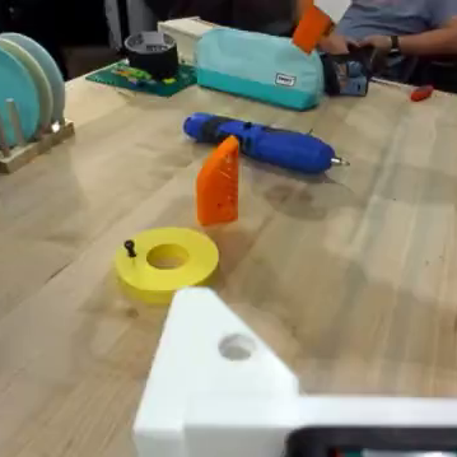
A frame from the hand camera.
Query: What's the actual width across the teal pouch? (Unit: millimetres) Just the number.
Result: 103
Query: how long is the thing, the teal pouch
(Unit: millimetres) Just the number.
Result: 229
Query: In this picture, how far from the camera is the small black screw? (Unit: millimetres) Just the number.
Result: 400
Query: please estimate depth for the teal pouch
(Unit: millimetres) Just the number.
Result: 761
